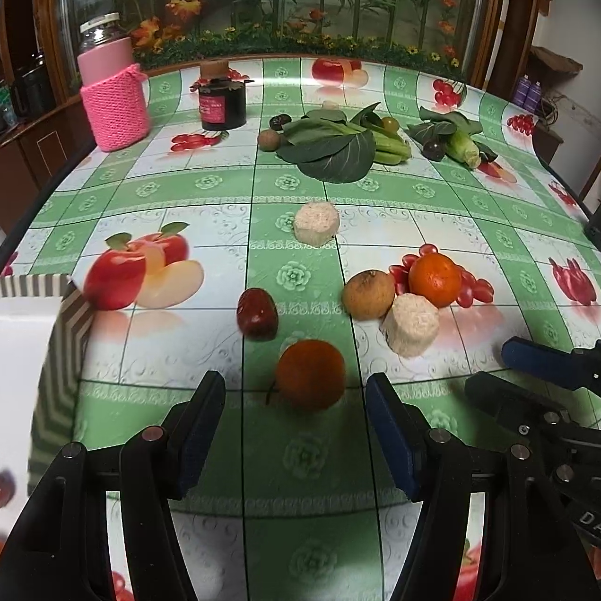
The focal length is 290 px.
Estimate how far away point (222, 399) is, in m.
0.113
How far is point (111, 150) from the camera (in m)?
0.275
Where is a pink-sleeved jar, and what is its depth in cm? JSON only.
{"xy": [113, 90], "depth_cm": 21.0}
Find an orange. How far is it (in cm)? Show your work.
Position in the image: (310, 374)
Edges: (310, 339), (310, 411)
Span in pixels = 411 - 339 = 72 px
Real span ≈ 3.1 cm
Distance from the camera = focal length * real span / span in pixels = 290 * 3.1 / 72 = 12.5 cm
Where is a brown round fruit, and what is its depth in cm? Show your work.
Position in the image: (367, 293)
Edges: (341, 298), (394, 292)
Span in pixels = sqrt((394 - 341)^2 + (298 - 292)^2) = 53 px
Real span ≈ 2.8 cm
Distance from the camera = focal length * real span / span in pixels = 290 * 2.8 / 53 = 15.3 cm
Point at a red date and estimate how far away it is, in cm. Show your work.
Position in the image: (256, 313)
Edges: (257, 287), (257, 341)
Span in pixels = 341 - 287 = 54 px
Real span ≈ 2.7 cm
Distance from the camera = focal length * real span / span in pixels = 290 * 2.7 / 54 = 14.5 cm
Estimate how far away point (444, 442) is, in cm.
7.1
